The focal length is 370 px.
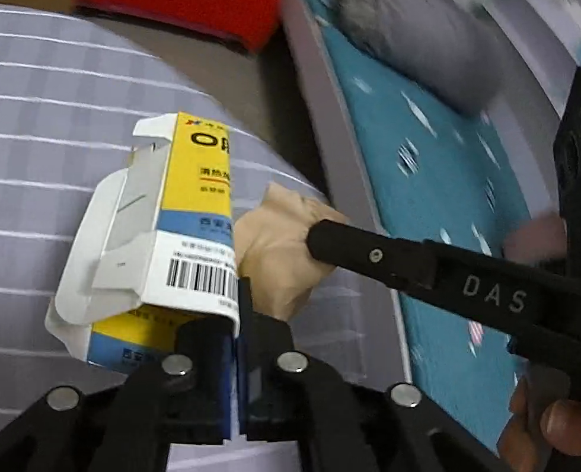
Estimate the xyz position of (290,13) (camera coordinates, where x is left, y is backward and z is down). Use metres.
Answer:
(-0.028, -1.207, -0.838)

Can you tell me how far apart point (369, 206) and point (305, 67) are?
56.6cm

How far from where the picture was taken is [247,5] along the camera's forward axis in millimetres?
1173

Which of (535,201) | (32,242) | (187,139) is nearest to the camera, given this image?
(187,139)

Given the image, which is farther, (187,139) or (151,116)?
(151,116)

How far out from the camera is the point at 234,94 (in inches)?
51.55

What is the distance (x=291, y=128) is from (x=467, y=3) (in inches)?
54.84

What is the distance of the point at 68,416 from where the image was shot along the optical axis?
58 millimetres

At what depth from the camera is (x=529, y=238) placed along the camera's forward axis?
0.987 meters

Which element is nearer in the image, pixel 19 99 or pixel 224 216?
pixel 224 216

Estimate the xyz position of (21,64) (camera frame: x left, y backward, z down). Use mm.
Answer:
(194, -191, -124)

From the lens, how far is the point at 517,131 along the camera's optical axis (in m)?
1.578

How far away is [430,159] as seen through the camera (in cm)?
107.0

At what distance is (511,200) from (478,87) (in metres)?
0.506

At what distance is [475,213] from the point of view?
1117 mm

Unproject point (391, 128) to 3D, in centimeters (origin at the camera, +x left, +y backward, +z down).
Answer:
(-30.1, -100.1, -30.1)

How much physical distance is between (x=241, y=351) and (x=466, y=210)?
1160 mm

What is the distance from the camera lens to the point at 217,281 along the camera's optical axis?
10.1cm

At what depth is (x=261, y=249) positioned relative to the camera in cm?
15.3

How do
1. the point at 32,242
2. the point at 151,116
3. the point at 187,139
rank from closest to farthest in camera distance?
the point at 187,139
the point at 32,242
the point at 151,116

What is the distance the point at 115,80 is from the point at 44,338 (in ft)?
0.628

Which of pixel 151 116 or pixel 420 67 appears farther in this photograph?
pixel 420 67

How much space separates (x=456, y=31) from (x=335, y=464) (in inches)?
57.15
